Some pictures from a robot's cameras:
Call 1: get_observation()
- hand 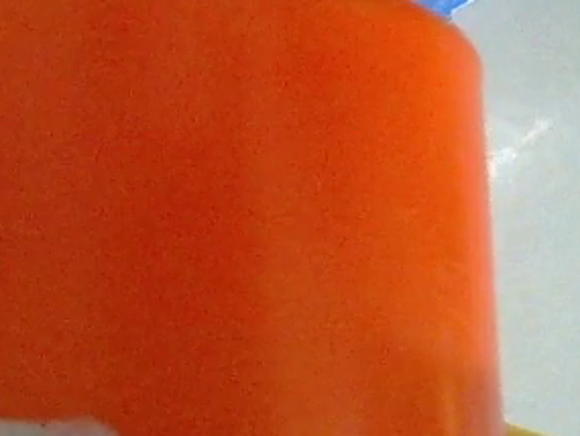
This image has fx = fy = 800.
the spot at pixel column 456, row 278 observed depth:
62mm
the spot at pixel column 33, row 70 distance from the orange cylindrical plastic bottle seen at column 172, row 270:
16mm
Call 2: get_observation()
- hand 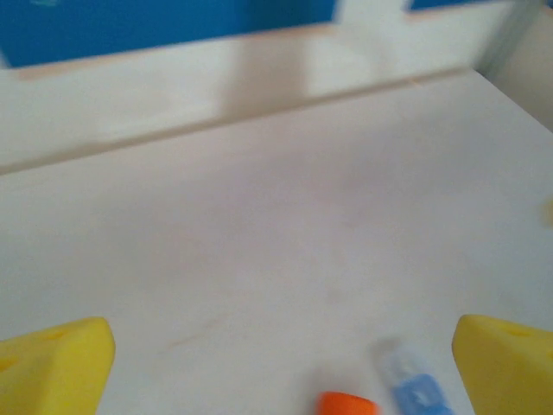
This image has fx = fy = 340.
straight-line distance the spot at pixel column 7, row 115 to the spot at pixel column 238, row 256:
327mm
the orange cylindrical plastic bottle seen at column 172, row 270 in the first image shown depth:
51mm
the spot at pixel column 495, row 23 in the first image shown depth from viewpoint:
135mm
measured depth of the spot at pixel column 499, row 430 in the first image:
66mm
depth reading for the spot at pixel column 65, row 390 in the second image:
75mm
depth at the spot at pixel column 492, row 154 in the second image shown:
546mm
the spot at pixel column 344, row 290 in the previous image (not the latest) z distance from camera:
55mm
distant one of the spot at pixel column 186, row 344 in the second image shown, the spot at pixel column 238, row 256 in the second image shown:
The spot at pixel column 238, row 256 in the second image shown
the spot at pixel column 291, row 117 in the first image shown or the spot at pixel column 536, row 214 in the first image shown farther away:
The spot at pixel column 536, row 214 in the first image shown
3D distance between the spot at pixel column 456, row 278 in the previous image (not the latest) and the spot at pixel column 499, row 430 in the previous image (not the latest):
13mm
